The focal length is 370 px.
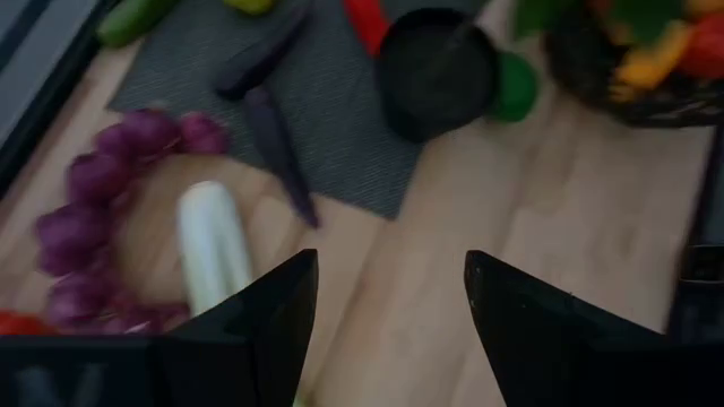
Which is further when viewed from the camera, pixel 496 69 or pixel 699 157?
pixel 699 157

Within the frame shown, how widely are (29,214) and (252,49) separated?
11.74 inches

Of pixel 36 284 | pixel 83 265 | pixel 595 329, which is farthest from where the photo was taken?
pixel 36 284

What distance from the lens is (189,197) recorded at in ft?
1.187

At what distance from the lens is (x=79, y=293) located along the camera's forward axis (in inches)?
12.32

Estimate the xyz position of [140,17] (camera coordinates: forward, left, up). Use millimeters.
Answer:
(417, 258, 218)

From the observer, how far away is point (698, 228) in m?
0.432

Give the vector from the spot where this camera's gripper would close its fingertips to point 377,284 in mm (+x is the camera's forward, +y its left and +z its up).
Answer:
(285, -4, -64)

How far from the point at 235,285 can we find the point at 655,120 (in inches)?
19.49

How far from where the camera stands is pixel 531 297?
0.075m

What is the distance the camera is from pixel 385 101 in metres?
0.368

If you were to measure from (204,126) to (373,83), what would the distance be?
0.197 meters

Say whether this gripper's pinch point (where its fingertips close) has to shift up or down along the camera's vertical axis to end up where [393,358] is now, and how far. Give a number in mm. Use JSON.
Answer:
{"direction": "down", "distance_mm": 140}

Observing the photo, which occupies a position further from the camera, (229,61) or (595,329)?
(229,61)

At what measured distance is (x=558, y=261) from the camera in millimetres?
412

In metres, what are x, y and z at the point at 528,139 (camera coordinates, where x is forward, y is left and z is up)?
(0.437, -0.197, 0.081)

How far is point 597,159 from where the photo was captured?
0.438 metres

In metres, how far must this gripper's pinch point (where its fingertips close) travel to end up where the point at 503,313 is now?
0.034

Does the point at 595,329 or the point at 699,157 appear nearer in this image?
the point at 595,329

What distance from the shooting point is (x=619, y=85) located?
1.353 ft

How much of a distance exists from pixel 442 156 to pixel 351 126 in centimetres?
11.2

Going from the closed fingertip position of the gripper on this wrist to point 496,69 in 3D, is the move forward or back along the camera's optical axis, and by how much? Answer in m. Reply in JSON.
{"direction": "forward", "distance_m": 0.230}

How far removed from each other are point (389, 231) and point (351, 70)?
198 mm

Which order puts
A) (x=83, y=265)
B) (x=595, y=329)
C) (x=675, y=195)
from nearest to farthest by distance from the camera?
(x=595, y=329) → (x=83, y=265) → (x=675, y=195)

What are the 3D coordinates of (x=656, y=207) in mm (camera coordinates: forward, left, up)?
(432, -349, -1)

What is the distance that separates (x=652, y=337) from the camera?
0.205ft

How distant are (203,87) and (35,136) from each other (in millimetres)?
186
